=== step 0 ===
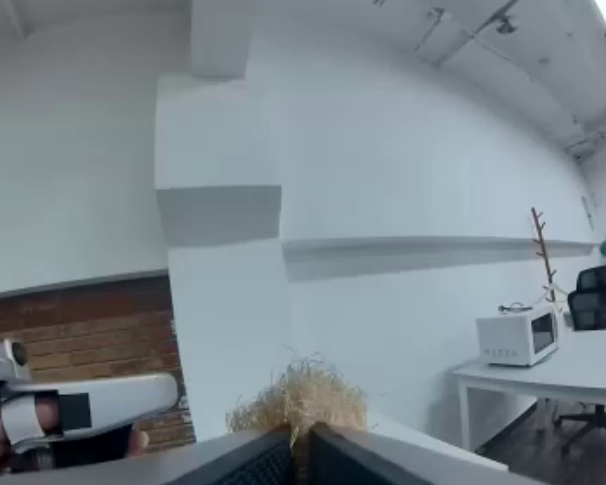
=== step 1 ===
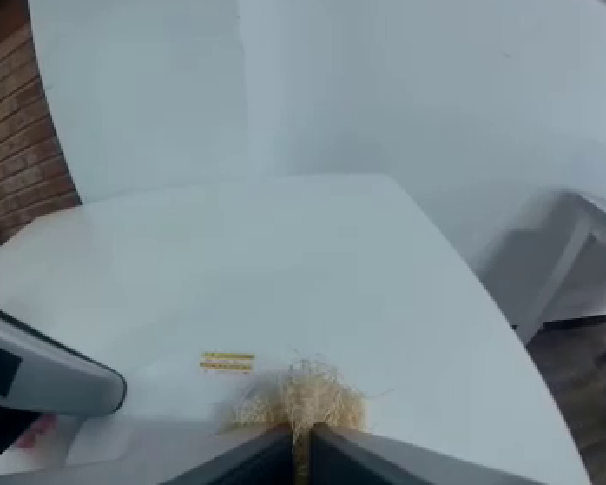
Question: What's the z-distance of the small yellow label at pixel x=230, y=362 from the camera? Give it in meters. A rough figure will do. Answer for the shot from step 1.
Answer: 0.15 meters

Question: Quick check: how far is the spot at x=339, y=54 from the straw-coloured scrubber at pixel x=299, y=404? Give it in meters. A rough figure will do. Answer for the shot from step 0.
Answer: 1.99 meters

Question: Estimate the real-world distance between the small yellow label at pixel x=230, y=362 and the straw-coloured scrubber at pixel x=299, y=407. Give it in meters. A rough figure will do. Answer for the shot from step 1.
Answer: 0.07 meters

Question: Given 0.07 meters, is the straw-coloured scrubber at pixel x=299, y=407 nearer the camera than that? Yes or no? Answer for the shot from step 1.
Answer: no

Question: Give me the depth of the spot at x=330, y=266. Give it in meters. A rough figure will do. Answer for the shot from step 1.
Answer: 0.23 meters

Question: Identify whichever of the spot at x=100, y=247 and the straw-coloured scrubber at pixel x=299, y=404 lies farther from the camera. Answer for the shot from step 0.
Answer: the spot at x=100, y=247

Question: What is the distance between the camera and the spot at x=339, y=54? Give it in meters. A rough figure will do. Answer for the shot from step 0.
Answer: 1.59 meters

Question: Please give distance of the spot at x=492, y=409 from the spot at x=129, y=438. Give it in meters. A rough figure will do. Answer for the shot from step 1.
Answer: 0.20 meters

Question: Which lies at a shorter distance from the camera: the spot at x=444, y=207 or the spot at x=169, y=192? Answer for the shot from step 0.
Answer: the spot at x=169, y=192

